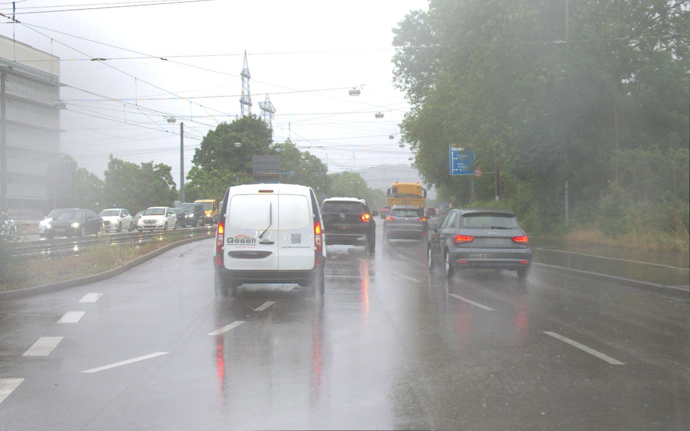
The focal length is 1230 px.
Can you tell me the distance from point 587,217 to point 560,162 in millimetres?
4778

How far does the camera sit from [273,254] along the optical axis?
18.5 metres

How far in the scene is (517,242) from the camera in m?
23.7

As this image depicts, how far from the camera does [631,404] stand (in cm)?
951

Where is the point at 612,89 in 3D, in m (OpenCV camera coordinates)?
(9.38, -4.20, 42.76)

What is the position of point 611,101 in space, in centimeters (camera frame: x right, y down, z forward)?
(924, -377, 4241)

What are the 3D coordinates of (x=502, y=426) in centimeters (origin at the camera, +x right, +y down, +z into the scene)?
(110, 147, 850)

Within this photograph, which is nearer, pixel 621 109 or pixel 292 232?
pixel 292 232

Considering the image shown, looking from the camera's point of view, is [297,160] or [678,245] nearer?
[297,160]

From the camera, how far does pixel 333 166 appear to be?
18.5 m

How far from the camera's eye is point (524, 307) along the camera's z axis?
23639 mm

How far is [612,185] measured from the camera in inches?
1712

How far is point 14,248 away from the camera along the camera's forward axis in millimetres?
19478

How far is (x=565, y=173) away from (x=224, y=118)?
32039mm

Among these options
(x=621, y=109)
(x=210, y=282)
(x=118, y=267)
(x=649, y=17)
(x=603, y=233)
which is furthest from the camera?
(x=649, y=17)

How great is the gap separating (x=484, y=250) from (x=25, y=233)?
8.74 metres

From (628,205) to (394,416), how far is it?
31.2 m

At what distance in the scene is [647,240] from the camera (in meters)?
34.8

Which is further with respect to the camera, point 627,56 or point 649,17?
point 649,17

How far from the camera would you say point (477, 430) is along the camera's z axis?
835 centimetres

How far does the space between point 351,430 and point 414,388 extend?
1.92 m

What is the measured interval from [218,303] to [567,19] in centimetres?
3768

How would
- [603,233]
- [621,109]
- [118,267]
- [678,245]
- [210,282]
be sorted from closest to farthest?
[210,282]
[118,267]
[678,245]
[603,233]
[621,109]
